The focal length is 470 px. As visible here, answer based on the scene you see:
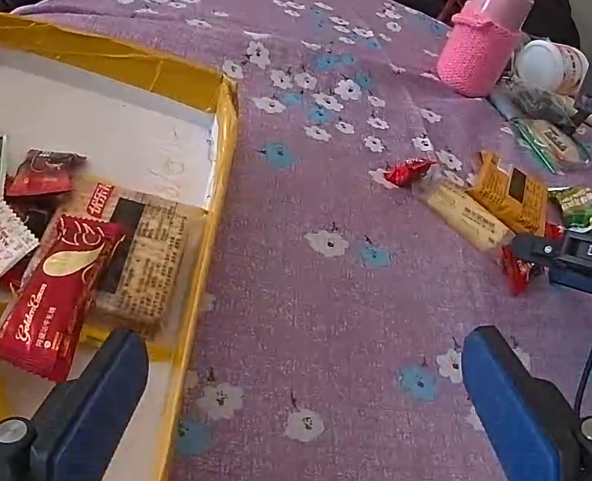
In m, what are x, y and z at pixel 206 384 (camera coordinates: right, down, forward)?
(-0.041, 0.067, 0.211)

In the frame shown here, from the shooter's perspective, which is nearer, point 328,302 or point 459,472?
point 459,472

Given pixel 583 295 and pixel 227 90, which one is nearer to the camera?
pixel 227 90

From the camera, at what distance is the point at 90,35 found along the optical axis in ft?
0.962

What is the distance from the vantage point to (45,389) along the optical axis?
0.570ft

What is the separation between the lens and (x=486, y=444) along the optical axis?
0.756 ft

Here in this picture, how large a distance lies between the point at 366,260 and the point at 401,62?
35.1cm

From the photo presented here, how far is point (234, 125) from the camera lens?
27.9 cm

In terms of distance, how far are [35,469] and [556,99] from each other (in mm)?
657

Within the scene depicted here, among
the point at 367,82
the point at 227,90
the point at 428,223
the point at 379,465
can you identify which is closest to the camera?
the point at 379,465

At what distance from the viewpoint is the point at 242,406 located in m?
0.210

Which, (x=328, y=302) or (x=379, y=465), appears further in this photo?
(x=328, y=302)

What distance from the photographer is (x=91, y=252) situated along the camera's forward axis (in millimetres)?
198

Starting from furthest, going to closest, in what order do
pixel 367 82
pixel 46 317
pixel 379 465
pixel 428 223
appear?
pixel 367 82, pixel 428 223, pixel 379 465, pixel 46 317

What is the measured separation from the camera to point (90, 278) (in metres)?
0.189

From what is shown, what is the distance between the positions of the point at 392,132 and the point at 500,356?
34.4 centimetres

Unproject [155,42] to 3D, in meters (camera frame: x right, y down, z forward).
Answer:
(-0.126, -0.175, 0.385)

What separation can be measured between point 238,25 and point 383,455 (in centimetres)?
44.3

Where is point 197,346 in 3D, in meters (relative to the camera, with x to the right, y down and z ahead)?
(-0.048, 0.052, 0.223)

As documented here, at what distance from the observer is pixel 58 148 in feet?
0.884

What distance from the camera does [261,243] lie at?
281mm

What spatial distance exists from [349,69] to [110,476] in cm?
40.2

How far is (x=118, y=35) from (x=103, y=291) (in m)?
0.281
